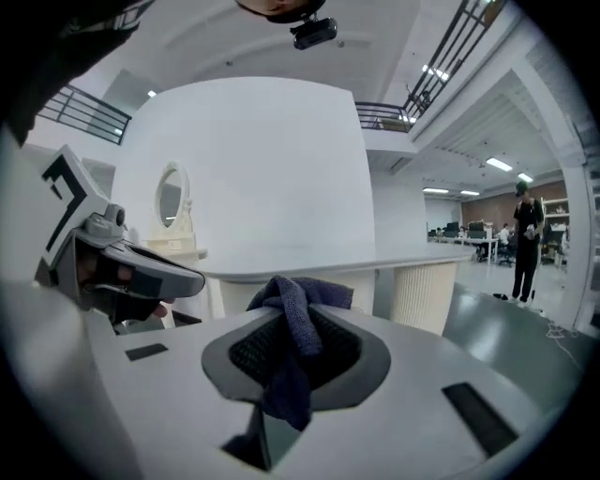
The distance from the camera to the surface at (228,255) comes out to 1011 millimeters.
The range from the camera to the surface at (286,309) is 96 millimeters.
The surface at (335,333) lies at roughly 74 millimeters from the camera.
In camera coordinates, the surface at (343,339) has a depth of 68 millimeters.
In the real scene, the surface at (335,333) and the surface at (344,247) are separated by 837 millimeters, point to point.
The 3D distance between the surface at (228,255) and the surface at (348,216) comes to 907 millimeters.
